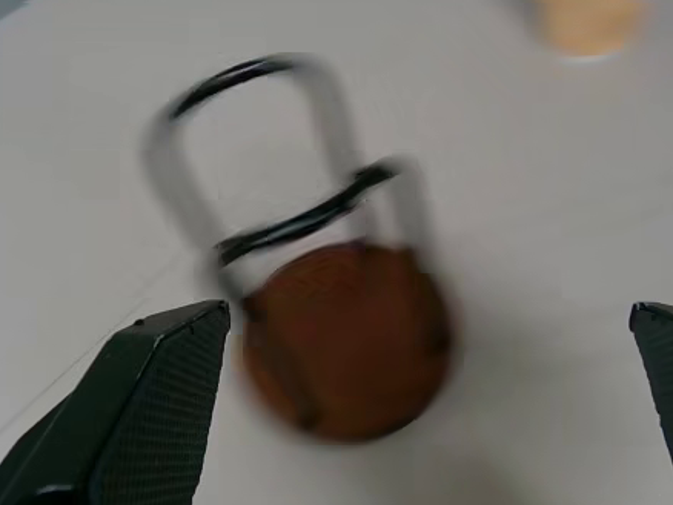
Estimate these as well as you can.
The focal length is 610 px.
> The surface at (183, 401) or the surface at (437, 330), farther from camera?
surface at (437, 330)
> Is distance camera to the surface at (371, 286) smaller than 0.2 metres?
nope
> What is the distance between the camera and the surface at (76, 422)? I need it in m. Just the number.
0.064
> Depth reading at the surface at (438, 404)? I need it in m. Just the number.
0.261
